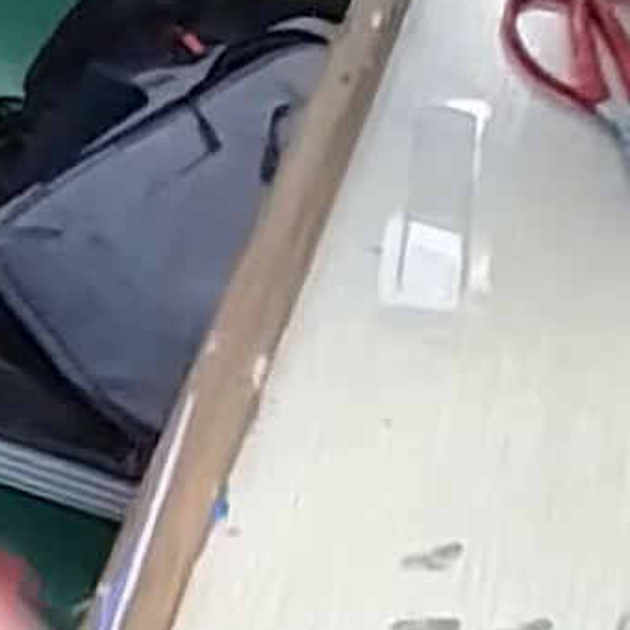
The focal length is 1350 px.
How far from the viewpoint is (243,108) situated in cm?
125.3

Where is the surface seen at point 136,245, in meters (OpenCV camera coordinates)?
(-0.161, -0.063, 1.237)

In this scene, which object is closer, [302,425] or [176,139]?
[302,425]

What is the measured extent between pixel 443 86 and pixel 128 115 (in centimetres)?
70.7

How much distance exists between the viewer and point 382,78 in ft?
2.16

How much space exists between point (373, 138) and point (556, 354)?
14.4 cm

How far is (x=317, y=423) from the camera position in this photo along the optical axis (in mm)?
538

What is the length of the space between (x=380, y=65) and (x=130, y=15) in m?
1.16

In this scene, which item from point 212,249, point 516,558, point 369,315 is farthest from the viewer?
point 212,249

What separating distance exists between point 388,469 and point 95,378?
726 mm

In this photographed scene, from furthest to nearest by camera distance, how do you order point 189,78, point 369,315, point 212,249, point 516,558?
point 189,78, point 212,249, point 369,315, point 516,558

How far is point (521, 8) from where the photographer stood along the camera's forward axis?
0.71 meters

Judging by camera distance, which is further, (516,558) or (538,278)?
(538,278)

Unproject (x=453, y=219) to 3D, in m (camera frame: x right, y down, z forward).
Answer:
(0.063, -0.043, 0.612)

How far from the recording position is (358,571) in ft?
1.62

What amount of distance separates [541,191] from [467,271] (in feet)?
0.20

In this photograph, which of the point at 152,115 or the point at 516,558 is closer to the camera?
the point at 516,558

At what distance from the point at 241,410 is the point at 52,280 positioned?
76.1 centimetres

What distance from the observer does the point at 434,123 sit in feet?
2.12

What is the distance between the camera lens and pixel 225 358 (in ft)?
1.75

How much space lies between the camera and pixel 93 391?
3.989ft

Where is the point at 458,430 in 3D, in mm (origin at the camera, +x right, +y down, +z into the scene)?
(57, 46, 540)

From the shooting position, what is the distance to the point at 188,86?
132.4cm
